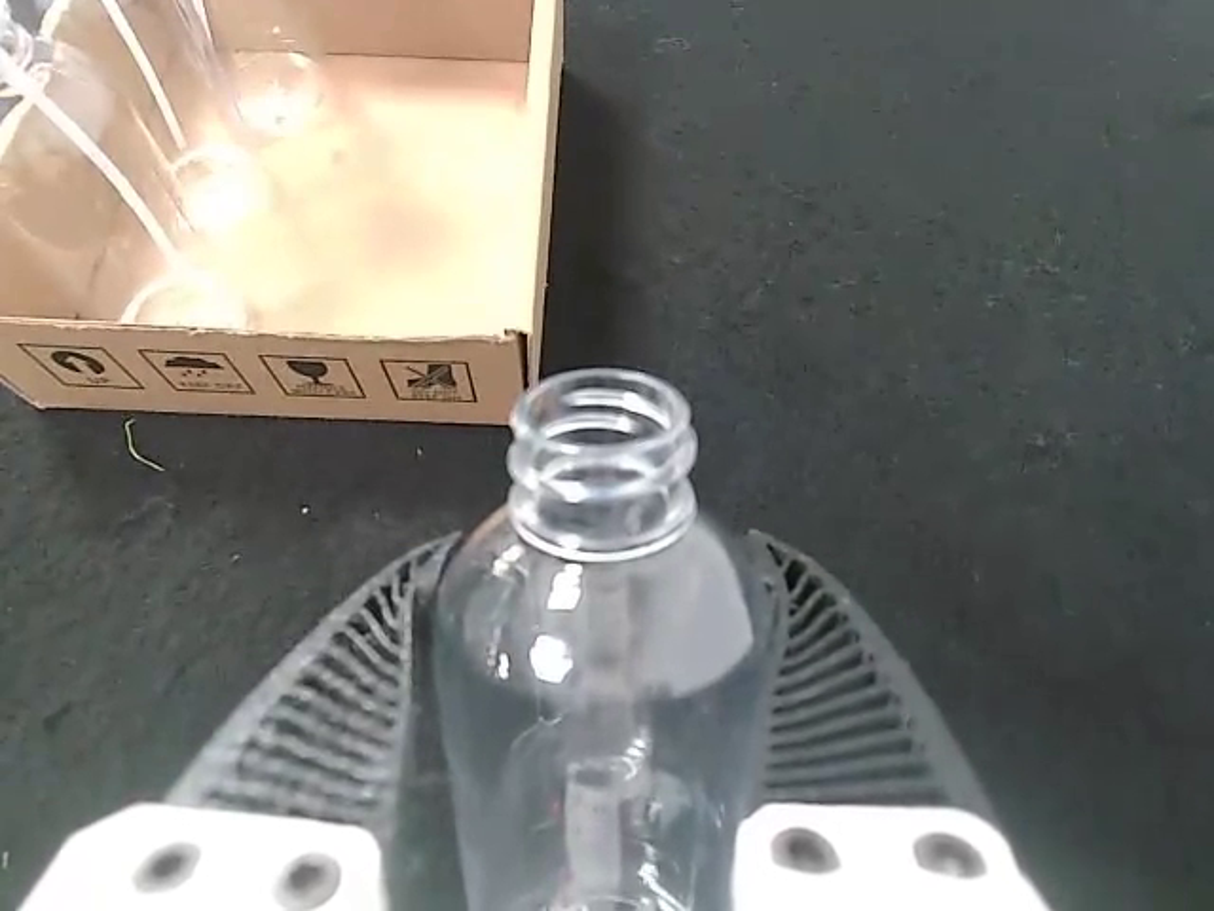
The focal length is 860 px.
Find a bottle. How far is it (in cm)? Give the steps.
Pixel: (604, 625)
Edges: (435, 639), (771, 639)
Size in pixels = 771 - 435 = 336 px
Real size ≈ 4.3 cm
Depth = focal length * real size / size in pixels = 860 * 4.3 / 336 = 11.0 cm
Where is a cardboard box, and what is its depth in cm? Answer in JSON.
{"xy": [399, 266], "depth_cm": 28.3}
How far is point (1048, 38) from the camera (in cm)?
32.8
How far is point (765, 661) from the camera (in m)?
0.10
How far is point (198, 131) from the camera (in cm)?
30.9
